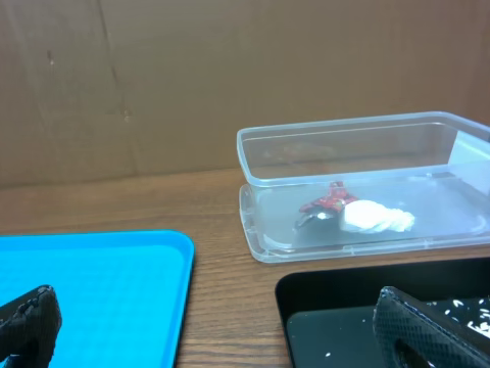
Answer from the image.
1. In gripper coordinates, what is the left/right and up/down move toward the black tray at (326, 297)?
right: 4.0 in and down: 6.1 in
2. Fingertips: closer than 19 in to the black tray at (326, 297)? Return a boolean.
true
